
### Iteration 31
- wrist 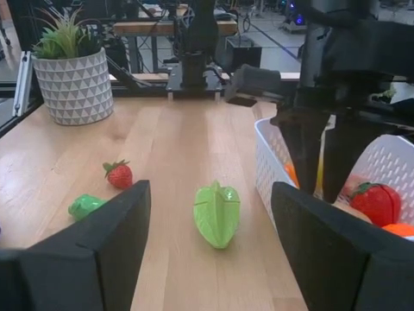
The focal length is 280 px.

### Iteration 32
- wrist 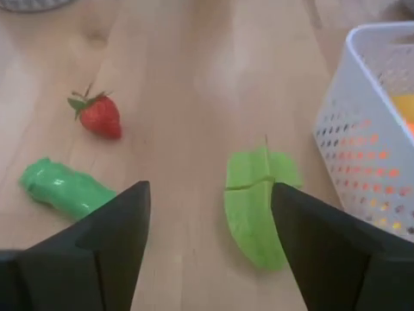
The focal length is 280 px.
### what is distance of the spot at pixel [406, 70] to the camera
About 218 mm

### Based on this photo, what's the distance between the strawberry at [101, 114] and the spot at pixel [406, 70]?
About 232 mm

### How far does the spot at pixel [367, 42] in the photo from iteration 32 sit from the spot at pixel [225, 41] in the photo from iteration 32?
About 161 mm

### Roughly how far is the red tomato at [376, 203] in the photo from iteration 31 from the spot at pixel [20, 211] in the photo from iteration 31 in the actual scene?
About 401 mm

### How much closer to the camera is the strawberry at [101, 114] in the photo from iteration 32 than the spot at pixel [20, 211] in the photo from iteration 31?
107 mm

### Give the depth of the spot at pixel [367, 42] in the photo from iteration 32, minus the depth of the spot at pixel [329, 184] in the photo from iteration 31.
-70 mm

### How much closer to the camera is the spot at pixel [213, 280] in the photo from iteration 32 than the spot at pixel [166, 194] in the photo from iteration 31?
181 mm

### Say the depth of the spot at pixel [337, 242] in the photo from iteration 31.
About 73 mm

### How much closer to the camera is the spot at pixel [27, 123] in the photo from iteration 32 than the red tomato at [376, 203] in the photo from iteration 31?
70 mm

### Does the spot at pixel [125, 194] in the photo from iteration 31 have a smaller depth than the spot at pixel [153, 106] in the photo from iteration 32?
Yes

